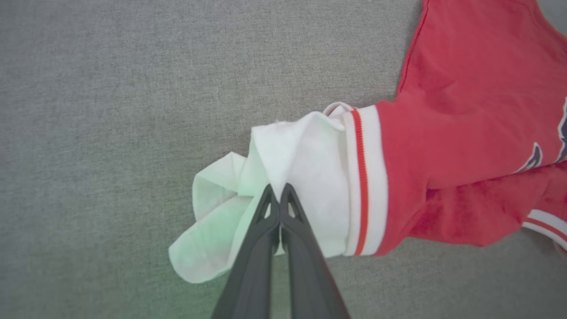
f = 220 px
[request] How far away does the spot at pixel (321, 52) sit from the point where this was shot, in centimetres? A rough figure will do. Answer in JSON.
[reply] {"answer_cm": 16}
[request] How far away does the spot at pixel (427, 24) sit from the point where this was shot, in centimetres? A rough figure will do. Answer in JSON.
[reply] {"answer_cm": 17}
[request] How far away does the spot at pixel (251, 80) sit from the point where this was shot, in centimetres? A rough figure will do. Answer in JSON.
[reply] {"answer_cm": 14}
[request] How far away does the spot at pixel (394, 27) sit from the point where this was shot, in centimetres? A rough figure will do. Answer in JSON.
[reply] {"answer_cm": 17}
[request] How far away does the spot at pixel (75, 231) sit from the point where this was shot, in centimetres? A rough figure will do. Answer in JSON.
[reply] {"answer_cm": 11}
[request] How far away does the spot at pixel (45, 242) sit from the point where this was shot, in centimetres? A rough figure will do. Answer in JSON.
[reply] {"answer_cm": 11}
